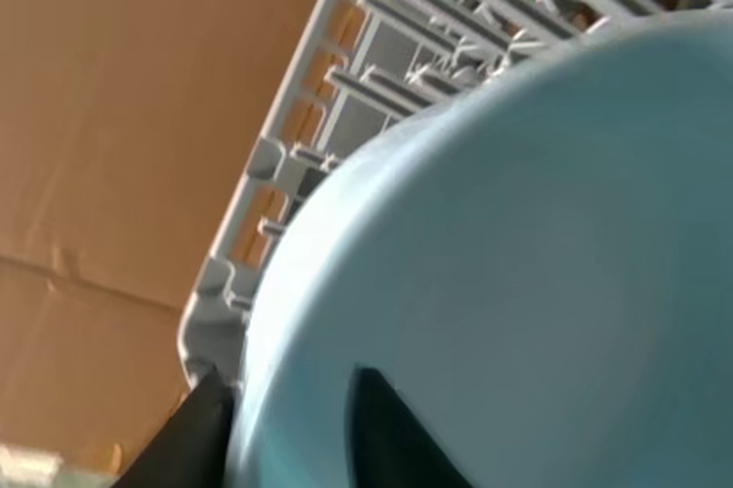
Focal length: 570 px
Question: Tell me the distance from the viewpoint to the light blue bowl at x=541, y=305. Report lengths in centimetres. Just the number.
Answer: 12.3

Question: What's the left-right separation from the fingertips to the light blue bowl? Report lengths in centimetres. Just the number. Count right as positive.
Answer: 5.6

